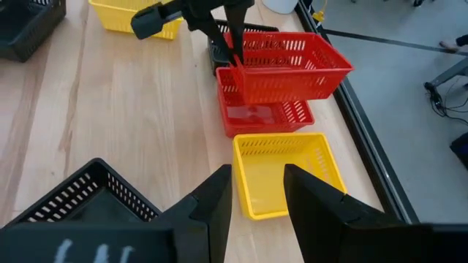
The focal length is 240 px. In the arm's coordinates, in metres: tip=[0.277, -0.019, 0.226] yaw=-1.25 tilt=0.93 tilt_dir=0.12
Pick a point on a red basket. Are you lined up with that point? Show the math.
Red basket: at (288, 75)
Spot straight below the gripper: (195, 238)
Error right in the picture ≈ 0.081 m
Error up in the picture ≈ 0.167 m
Picture right, in the arm's axes = (cos(yaw), sin(yaw)) = (cos(-1.25), sin(-1.25)) = (0.315, -0.949)
Picture up, in the arm's axes = (-sin(yaw), cos(yaw)) = (0.949, 0.315)
Move = error right * picture right + error up * picture up = 0.081 * (0.315, -0.949) + 0.167 * (0.949, 0.315) = (0.184, -0.024) m
New position = tip + move = (0.277, -0.019) + (0.184, -0.024) = (0.461, -0.043) m
Distance to move = sqrt(0.184^2 + (-0.024)^2) = 0.186 m
Lined up (within 0.02 m)? 0.186 >= 0.02, so no
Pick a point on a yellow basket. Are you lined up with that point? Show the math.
Yellow basket: at (264, 150)
Spot straight below the gripper: (195, 238)
Error right in the picture ≈ 0.094 m
Error up in the picture ≈ 0.127 m
Picture right, in the arm's axes = (cos(yaw), sin(yaw)) = (cos(-1.25), sin(-1.25)) = (0.315, -0.949)
Picture up, in the arm's axes = (-sin(yaw), cos(yaw)) = (0.949, 0.315)
Move = error right * picture right + error up * picture up = 0.094 * (0.315, -0.949) + 0.127 * (0.949, 0.315) = (0.150, -0.049) m
New position = tip + move = (0.277, -0.019) + (0.150, -0.049) = (0.427, -0.068) m
Distance to move = sqrt(0.150^2 + (-0.049)^2) = 0.158 m
Lined up (within 0.02 m)? 0.158 >= 0.02, so no
